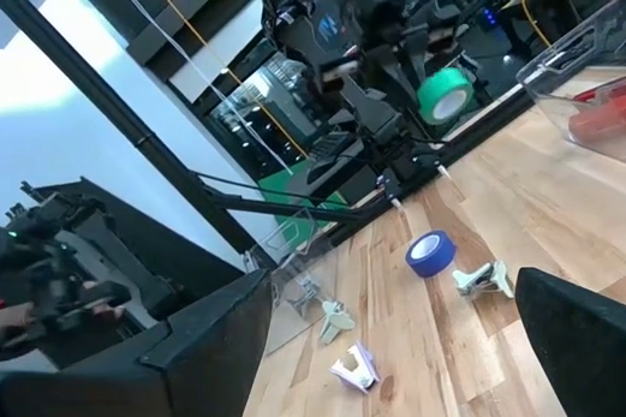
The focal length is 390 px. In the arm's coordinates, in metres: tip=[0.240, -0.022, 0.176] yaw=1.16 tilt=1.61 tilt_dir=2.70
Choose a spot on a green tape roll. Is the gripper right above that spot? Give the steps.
Green tape roll: pixel (446, 90)
Where the gripper would land: below the image
Error right in the image ≈ 0.090 m
Error up in the image ≈ 0.328 m
Image right, in the arm's axes = (cos(yaw), sin(yaw)) = (cos(1.16), sin(1.16)) = (0.399, 0.917)
Image up, in the arm's axes = (-sin(yaw), cos(yaw)) = (-0.917, 0.399)
Move = error right × image right + error up × image up = 0.090 × (0.399, 0.917) + 0.328 × (-0.917, 0.399) = (-0.265, 0.213) m
Goal = tip + move = (0.240, -0.022) + (-0.265, 0.213) = (-0.025, 0.191) m
Distance to move = √((-0.265)² + 0.213²) = 0.340 m
Lined up (within 0.02 m)? 0.340 ≥ 0.02, so no
